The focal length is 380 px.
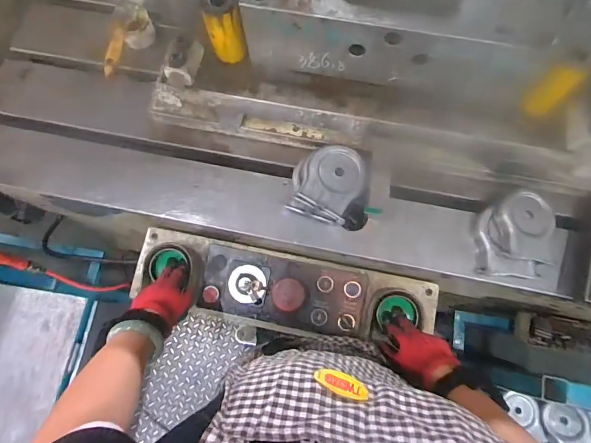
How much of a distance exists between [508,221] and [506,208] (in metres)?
0.02

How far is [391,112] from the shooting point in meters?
0.58

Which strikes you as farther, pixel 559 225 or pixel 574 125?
pixel 559 225

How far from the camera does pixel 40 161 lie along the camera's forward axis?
0.70 m

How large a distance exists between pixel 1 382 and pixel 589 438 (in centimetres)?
141.2

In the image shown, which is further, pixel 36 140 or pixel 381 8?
pixel 36 140

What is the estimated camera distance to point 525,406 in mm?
923

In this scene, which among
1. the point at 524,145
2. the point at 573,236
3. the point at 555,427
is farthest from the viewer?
the point at 555,427

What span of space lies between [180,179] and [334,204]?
0.29 meters

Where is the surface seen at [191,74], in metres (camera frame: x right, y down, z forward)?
(-0.160, -0.228, 0.588)

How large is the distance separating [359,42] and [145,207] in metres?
0.45

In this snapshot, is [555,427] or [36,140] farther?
[555,427]

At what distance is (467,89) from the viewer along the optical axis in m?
0.54

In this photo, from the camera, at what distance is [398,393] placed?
32.4 cm

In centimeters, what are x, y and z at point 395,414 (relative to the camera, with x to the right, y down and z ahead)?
(7.9, 15.1, 29.8)

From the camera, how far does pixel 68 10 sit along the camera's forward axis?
0.82m

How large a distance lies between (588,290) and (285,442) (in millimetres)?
564

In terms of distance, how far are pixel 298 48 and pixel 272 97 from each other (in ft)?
0.32

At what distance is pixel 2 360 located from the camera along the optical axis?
3.216 ft

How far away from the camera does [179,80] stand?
0.58 metres

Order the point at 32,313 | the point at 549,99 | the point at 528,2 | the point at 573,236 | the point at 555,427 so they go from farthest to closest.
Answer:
1. the point at 32,313
2. the point at 555,427
3. the point at 573,236
4. the point at 549,99
5. the point at 528,2

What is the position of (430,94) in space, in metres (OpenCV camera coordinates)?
(0.196, -0.185, 0.553)

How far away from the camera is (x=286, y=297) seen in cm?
69.8
